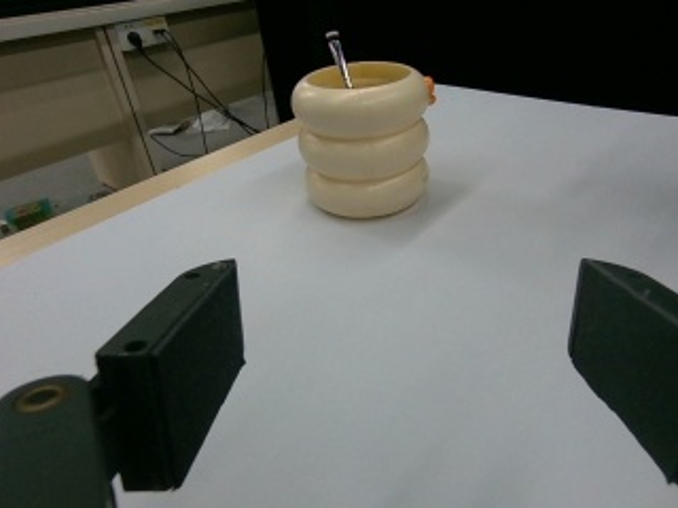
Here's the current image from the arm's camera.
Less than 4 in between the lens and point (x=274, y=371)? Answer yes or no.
no
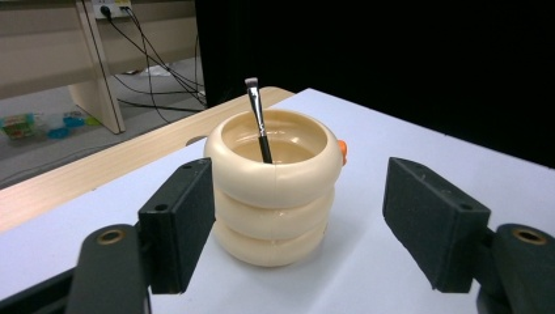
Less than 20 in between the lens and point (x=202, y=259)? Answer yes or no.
yes
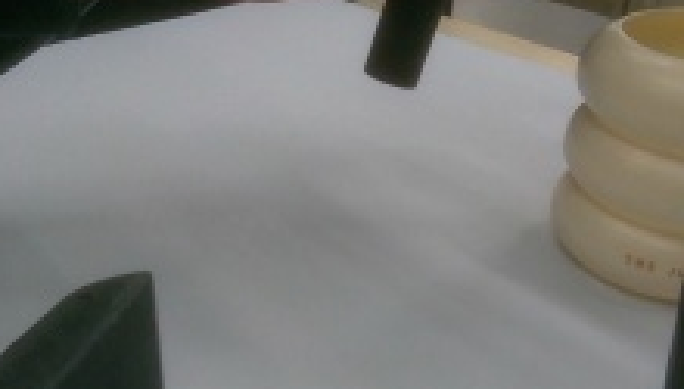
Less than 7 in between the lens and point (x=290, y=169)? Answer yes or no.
no
